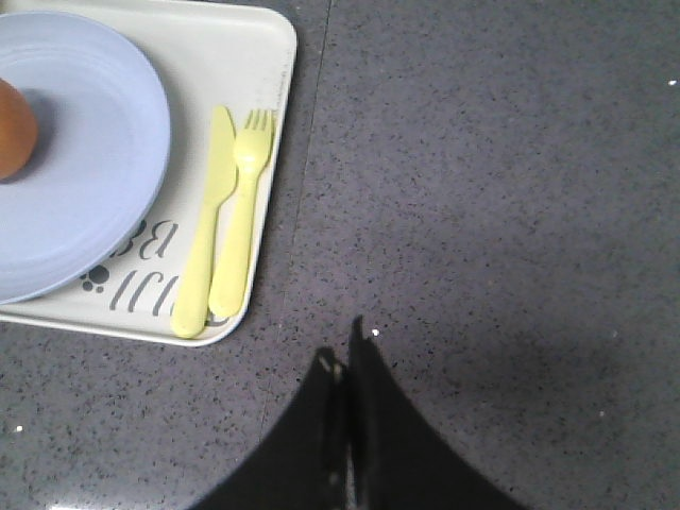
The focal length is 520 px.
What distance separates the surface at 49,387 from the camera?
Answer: 334 mm
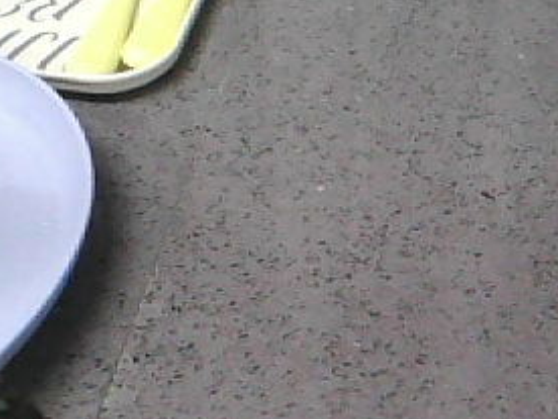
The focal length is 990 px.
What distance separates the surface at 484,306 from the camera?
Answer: 357 mm
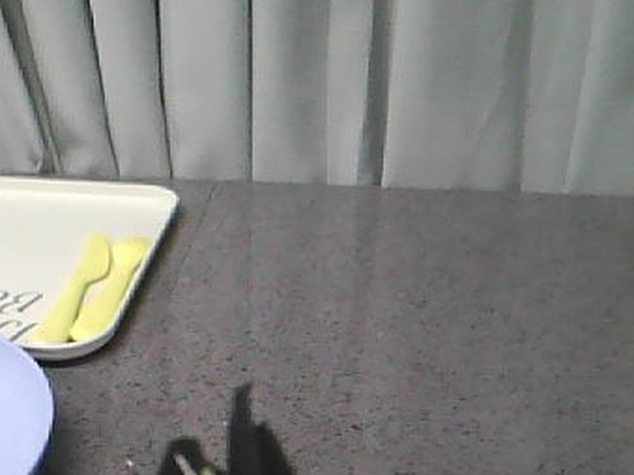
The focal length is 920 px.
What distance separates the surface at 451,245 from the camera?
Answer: 696 mm
